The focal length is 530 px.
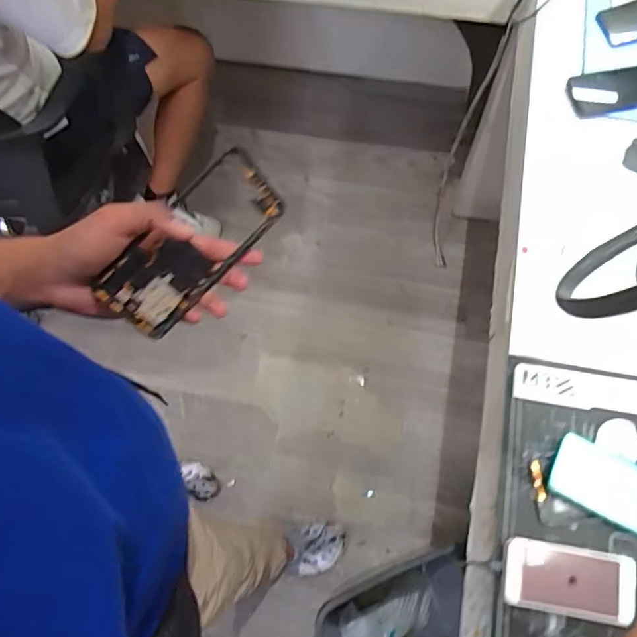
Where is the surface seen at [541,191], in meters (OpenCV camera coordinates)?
(0.322, -0.184, 0.757)

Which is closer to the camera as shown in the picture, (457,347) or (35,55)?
(35,55)

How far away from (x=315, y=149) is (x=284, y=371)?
743 millimetres

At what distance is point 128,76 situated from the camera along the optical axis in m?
1.121

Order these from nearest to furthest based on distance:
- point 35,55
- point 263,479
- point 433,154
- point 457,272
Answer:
point 35,55 < point 263,479 < point 457,272 < point 433,154

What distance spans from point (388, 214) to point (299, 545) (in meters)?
0.980

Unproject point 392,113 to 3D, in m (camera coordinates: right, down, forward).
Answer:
(0.246, -0.678, 1.750)

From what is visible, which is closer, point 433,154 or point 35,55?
point 35,55

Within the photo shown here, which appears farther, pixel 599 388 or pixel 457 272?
pixel 457 272

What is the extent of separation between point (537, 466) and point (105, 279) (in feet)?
1.672

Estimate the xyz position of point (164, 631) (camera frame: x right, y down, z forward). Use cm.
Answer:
(-14.1, 28.5, 47.5)

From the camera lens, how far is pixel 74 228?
1.324 ft

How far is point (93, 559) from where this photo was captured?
0.255 meters

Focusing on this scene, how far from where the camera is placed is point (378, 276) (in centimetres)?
157.3

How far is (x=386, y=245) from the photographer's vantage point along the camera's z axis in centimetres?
159.6

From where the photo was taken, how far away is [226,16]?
1.658 meters

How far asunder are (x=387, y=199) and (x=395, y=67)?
0.461 metres

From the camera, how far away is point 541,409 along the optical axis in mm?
638

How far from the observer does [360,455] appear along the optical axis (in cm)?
138.4

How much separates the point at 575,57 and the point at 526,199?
0.268 meters

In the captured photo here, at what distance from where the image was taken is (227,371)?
1.455m

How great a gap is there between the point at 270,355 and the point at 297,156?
0.673m

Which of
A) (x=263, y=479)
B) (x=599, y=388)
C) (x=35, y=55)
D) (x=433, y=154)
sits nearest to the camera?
(x=599, y=388)
